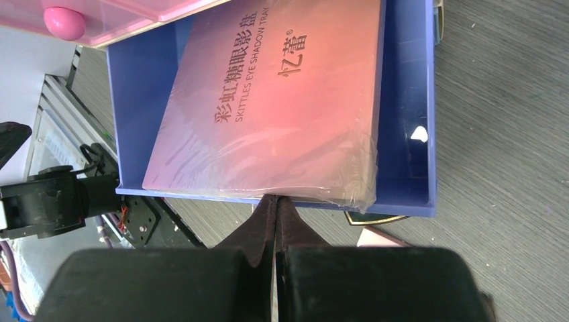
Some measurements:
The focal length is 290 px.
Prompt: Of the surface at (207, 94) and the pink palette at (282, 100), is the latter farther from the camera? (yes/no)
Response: no

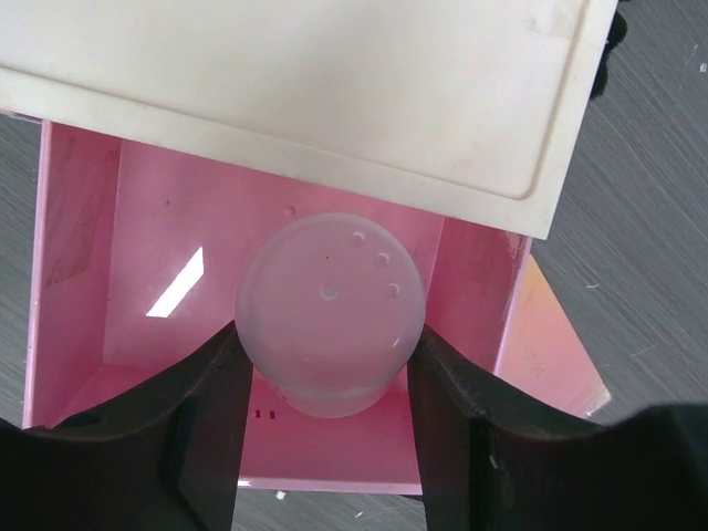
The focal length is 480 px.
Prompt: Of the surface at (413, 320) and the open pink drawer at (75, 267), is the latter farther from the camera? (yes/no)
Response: yes

